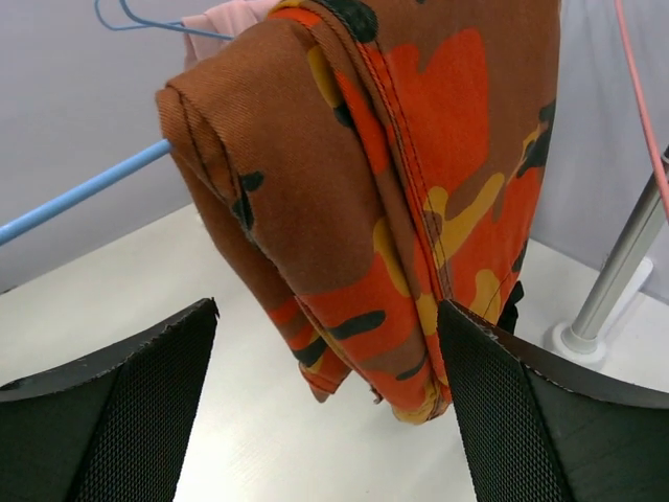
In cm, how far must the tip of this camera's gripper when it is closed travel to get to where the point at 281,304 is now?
3.1

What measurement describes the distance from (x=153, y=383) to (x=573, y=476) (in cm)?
9.0

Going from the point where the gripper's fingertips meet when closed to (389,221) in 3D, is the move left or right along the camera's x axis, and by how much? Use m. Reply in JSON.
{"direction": "right", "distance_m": 0.026}

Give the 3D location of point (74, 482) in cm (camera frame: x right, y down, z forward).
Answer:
(-4.5, 3.9, 7.0)

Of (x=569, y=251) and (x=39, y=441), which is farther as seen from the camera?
(x=569, y=251)

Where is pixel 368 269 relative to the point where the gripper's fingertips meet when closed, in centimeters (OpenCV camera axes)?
(1.7, -1.4, 1.2)

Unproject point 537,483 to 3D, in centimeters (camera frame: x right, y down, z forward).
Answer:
(4.0, 4.5, 8.0)

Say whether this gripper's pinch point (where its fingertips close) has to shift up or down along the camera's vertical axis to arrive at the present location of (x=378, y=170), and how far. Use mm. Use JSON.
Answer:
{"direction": "up", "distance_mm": 51}

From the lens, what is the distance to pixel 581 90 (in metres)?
0.492

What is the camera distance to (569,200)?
57.4 centimetres

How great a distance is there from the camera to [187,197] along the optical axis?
0.822 meters

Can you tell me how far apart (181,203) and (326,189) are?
29.49 inches

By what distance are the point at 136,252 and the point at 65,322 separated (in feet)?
0.488

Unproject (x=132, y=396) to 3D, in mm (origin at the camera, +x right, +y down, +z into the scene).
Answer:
(-44, 31, 89)

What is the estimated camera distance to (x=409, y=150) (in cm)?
15.8

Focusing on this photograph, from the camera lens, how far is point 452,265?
0.205 m

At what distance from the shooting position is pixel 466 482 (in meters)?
0.374

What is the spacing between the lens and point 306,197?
0.438 ft

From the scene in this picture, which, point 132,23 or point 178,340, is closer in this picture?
point 178,340

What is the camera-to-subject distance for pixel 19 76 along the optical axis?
1.833 feet

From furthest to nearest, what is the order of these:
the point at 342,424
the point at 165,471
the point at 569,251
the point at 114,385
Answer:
the point at 569,251
the point at 342,424
the point at 165,471
the point at 114,385

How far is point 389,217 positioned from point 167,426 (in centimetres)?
10.4

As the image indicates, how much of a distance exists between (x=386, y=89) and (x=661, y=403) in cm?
11.9

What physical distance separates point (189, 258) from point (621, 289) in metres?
0.559

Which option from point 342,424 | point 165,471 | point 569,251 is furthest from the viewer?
point 569,251

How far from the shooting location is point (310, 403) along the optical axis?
0.444 m

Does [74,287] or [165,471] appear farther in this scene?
[74,287]
